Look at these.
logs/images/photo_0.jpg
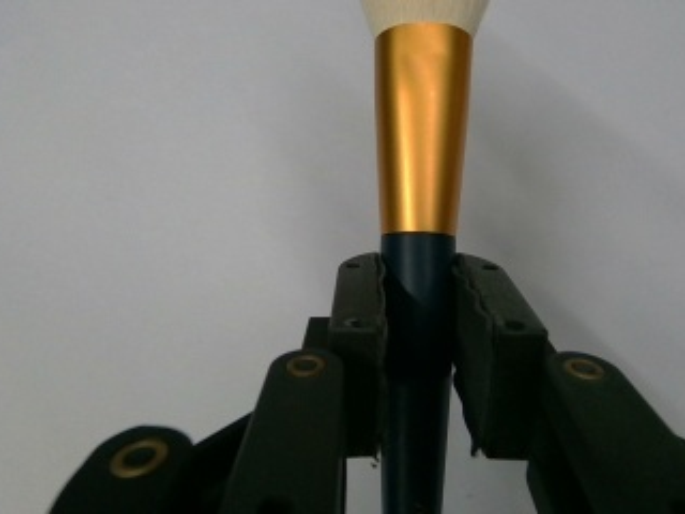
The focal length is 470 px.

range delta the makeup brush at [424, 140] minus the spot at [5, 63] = -12.8 cm
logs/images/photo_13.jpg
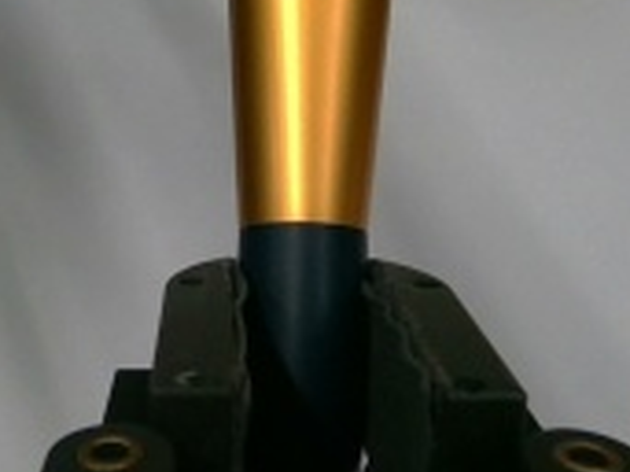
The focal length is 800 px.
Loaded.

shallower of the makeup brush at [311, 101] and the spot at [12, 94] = the makeup brush at [311, 101]
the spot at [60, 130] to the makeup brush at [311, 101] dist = 18.9 cm
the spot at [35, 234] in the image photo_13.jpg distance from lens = 23.6 cm
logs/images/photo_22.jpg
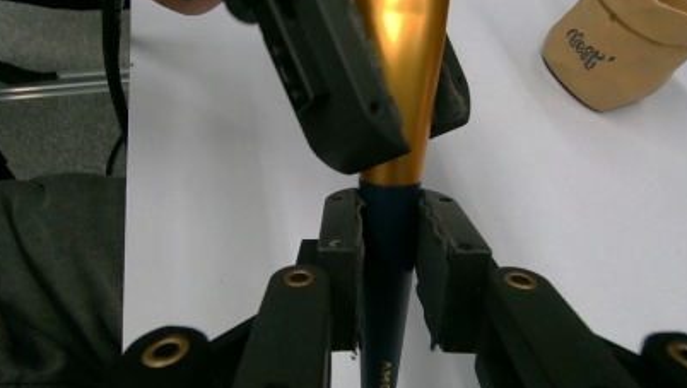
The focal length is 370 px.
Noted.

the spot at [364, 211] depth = 8.9 cm
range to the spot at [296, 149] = 22.7 cm
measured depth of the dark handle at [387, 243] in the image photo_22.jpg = 8.7 cm
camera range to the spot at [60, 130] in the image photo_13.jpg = 25.4 cm
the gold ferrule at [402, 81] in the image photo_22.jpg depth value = 8.1 cm
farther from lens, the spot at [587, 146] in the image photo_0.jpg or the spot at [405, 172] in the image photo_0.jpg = the spot at [587, 146] in the image photo_0.jpg
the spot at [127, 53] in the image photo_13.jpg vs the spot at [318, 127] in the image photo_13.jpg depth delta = 18.6 cm
